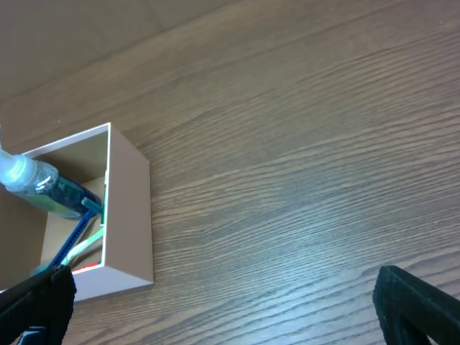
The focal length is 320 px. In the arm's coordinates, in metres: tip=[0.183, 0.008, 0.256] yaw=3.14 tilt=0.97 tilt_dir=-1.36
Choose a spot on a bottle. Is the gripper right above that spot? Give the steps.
Bottle: pixel (30, 178)
Where the gripper would land: (297, 327)
Gap right in the image ≈ -0.293 m
Gap up in the image ≈ 0.161 m
Image right, in the arm's axes = (cos(yaw), sin(yaw)) = (cos(3.14), sin(3.14)) = (-1.000, 0.002)
Image up, in the arm's axes = (-sin(yaw), cos(yaw)) = (-0.002, -1.000)
Move = gap right · image right + gap up · image up = -0.293 · (-1.000, 0.002) + 0.161 · (-0.002, -1.000) = (0.293, -0.162) m
Target = tip + move = (0.183, 0.008) + (0.293, -0.162) = (0.476, -0.154) m
Length of the move = √(0.293² + (-0.162)²) = 0.335 m
Lined up (within 0.02 m)? 0.335 ≥ 0.02, so no
